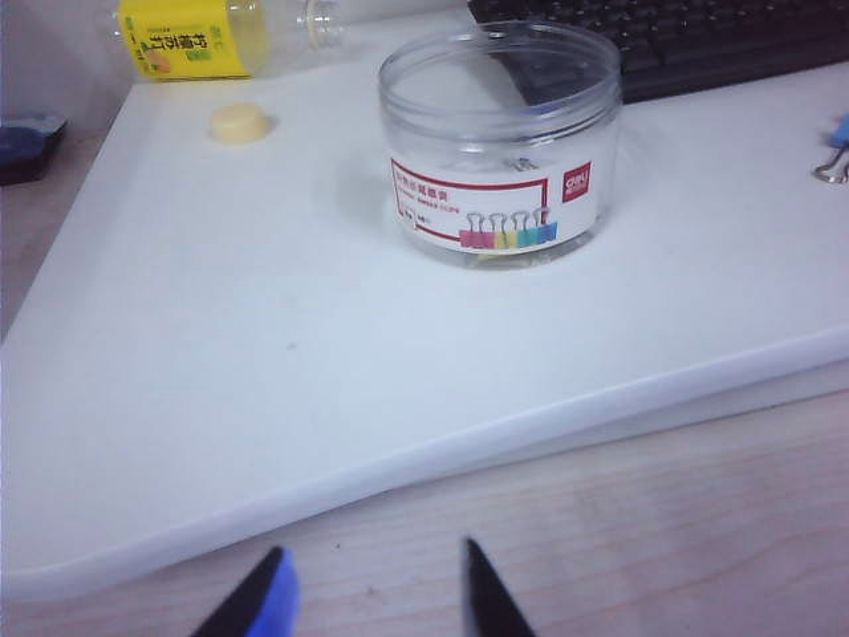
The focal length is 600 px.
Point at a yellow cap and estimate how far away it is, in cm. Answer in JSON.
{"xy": [240, 122], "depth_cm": 36.8}
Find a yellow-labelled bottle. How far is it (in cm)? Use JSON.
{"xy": [200, 32], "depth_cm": 42.6}
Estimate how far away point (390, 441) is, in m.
0.196
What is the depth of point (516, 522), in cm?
23.3
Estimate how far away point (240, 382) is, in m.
0.222
